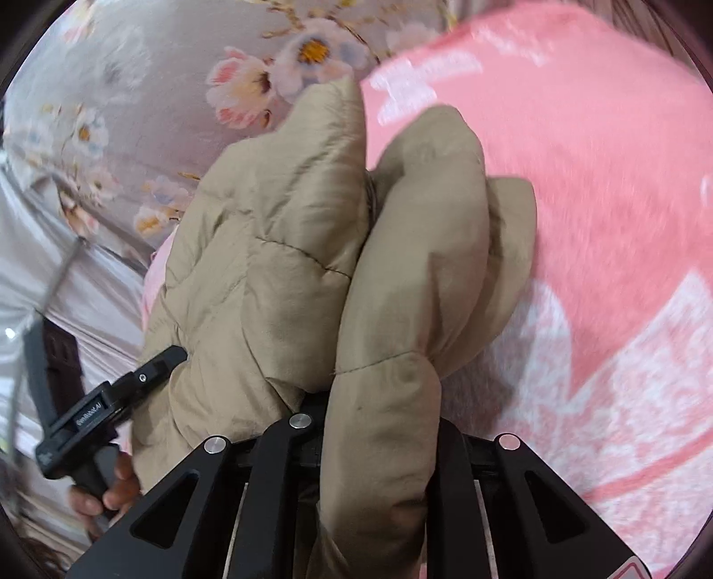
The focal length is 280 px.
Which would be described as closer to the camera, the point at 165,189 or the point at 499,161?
the point at 499,161

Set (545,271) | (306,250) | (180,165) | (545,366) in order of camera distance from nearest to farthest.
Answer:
(306,250), (545,366), (545,271), (180,165)

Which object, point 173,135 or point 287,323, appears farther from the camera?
point 173,135

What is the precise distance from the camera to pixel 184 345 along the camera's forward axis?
16.4 cm

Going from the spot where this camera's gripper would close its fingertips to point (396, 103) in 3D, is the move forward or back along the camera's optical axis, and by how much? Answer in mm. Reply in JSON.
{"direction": "forward", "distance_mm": 246}

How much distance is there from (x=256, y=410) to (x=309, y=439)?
24 mm

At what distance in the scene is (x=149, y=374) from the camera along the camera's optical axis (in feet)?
0.47

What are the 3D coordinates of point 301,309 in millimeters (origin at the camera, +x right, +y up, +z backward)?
(-17, -3, -84)

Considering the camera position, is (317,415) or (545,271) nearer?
(317,415)

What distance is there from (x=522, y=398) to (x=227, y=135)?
74.1 cm

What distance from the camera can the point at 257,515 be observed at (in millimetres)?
42

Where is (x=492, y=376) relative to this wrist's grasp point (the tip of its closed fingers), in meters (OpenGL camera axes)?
(0.075, -0.008, -0.011)

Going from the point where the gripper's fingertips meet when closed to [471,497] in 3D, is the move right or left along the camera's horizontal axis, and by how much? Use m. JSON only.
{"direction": "right", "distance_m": 0.025}

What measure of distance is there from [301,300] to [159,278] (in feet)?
2.86

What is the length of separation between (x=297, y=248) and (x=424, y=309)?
43 mm

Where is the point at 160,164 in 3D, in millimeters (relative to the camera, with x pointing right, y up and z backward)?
(-552, 375, -553)

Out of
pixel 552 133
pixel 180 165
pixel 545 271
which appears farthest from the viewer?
pixel 180 165

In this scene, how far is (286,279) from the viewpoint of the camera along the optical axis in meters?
0.08

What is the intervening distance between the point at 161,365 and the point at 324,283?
0.15 metres

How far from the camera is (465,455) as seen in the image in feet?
0.20

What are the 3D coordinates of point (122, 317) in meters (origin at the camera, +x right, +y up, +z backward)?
(-0.807, -0.065, -0.687)

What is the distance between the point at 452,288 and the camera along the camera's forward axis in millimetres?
76

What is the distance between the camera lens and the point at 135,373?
0.451 ft

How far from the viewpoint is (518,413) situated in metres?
0.12

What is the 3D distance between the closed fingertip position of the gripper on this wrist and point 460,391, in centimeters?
6.4

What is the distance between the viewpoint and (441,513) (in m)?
0.04

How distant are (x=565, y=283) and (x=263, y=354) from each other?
0.17 m
